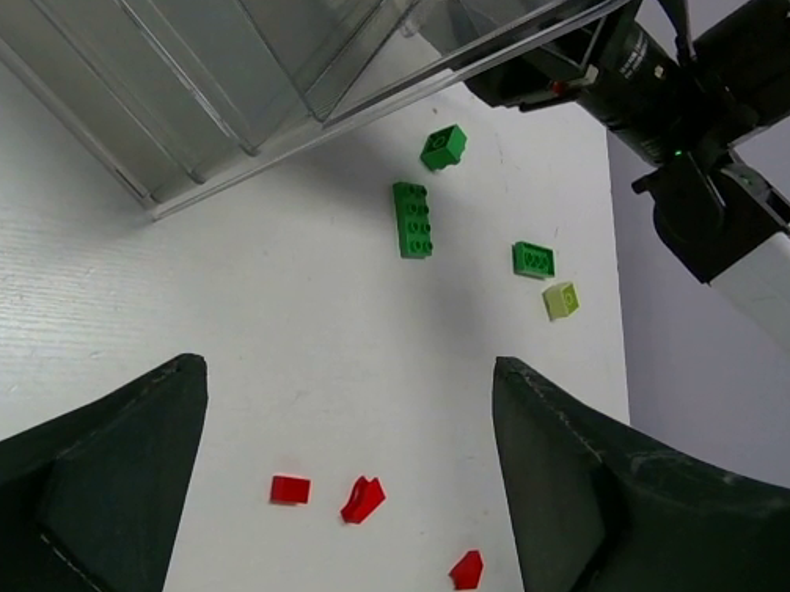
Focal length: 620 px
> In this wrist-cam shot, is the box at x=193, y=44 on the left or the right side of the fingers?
left
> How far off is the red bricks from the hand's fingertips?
32.3 centimeters
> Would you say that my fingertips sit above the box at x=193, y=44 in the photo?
no
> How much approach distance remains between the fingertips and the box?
16.1 centimeters
